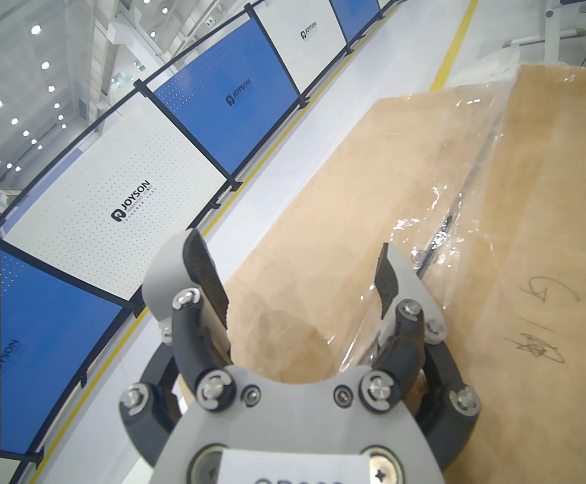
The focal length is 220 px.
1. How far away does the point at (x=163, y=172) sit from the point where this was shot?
1.79 m
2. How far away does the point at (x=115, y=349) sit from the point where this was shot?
1.68 m
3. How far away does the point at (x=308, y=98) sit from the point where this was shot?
2.68 m
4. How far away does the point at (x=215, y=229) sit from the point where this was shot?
1.97 m
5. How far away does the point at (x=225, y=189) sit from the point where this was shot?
2.20 m
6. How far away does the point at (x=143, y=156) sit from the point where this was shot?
1.68 m
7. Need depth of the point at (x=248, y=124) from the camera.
2.24 m
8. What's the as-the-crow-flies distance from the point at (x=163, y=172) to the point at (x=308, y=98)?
1.96 m
